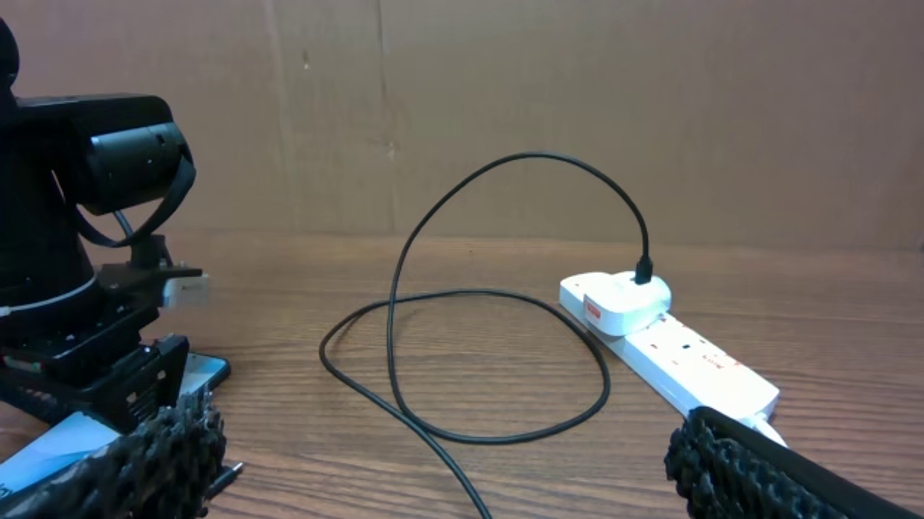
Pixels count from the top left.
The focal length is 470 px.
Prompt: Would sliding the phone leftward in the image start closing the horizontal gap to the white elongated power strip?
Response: no

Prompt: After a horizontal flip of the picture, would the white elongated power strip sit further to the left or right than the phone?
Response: left

